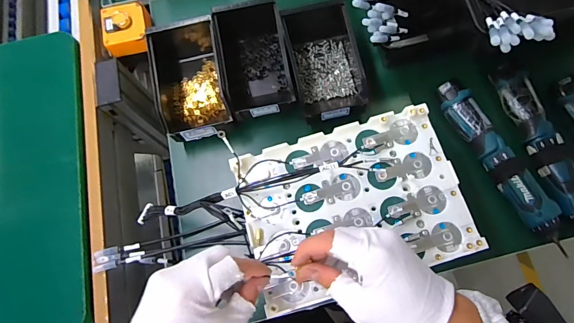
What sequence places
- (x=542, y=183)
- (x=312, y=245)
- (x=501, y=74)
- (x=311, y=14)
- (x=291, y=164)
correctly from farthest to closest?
(x=311, y=14) > (x=501, y=74) > (x=542, y=183) > (x=291, y=164) > (x=312, y=245)

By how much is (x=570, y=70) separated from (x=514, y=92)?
96 mm

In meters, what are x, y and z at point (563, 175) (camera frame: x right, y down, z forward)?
(0.392, 0.019, 0.465)

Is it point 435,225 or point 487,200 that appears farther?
point 487,200

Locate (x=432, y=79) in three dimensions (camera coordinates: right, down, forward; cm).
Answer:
(24.7, -13.8, 58.4)

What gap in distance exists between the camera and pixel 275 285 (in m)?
0.363

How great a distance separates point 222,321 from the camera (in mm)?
277

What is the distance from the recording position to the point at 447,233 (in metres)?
0.354

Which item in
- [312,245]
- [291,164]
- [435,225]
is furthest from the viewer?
[291,164]

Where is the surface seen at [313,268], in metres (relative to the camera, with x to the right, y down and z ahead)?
(0.023, 0.092, 0.298)

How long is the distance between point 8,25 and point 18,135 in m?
0.673

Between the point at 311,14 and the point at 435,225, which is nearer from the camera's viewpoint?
the point at 435,225

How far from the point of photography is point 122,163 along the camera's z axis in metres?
0.625

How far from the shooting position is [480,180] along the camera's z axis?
501 millimetres

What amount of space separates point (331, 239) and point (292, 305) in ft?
0.359

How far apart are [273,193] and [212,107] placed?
0.259 meters

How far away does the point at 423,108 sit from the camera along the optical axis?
39.6 cm

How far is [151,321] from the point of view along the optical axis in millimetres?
268

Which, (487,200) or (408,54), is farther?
(408,54)

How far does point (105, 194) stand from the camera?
0.557m

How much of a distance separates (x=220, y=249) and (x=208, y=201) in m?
0.112

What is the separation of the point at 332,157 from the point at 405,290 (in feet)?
0.585

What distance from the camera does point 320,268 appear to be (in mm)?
296
